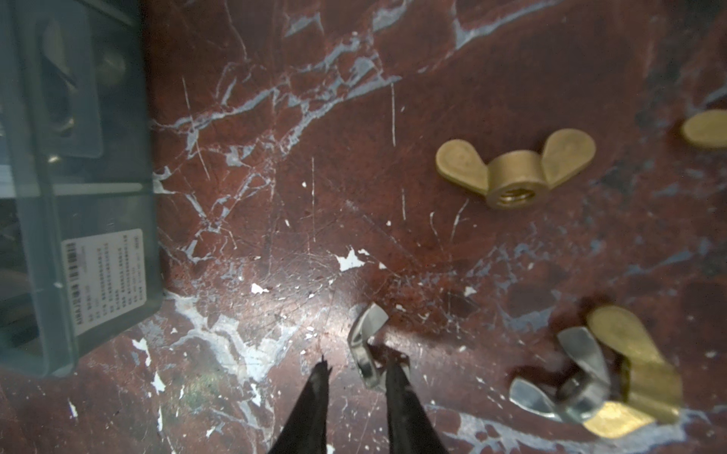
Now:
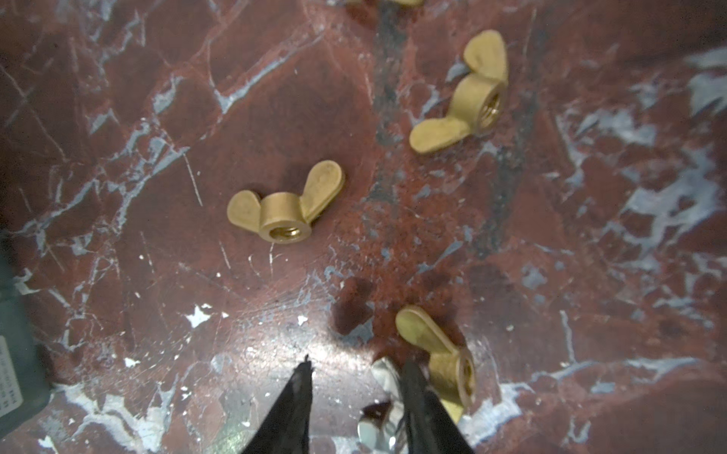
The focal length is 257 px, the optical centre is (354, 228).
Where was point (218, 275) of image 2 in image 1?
[388, 223]
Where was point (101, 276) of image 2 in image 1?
[251, 194]
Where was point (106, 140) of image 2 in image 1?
[303, 48]
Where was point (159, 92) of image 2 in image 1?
[384, 7]
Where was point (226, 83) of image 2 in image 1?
[472, 14]
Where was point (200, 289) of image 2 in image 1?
[362, 234]
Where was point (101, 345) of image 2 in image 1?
[229, 265]
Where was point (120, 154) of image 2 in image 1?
[314, 67]
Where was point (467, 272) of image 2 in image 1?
[685, 287]
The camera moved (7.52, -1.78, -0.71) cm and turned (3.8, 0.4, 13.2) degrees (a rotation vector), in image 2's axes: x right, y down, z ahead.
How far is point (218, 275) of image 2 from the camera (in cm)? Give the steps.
In image 1: (388, 223)
Lens distortion: small
With the camera's turn undone = (388, 223) rotated by (-3.8, -0.4, -13.2) degrees = (386, 232)
Parallax in x = 386 - 218 = 168 px
Pixels from centre = 386 - 354 = 32 px
Depth = (focal length * move right - pixels from centre * move ahead) / parallax = (257 * 7.52 - 32 * (-0.71)) / 168 = (1932.64 - (-22.72)) / 168 = 1955.36 / 168 = 11.6 cm
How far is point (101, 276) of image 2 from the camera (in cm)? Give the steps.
In image 1: (251, 194)
Lens distortion: small
With the camera's turn undone = (251, 194) rotated by (-3.8, -0.4, -13.2) degrees = (246, 236)
Parallax in x = 246 - 101 = 145 px
Pixels from centre = 246 - 354 = -108 px
Depth = (focal length * move right - pixels from centre * move ahead) / parallax = (257 * 7.52 - (-108) * (-0.71)) / 145 = (1932.64 - 76.68) / 145 = 1855.96 / 145 = 12.8 cm
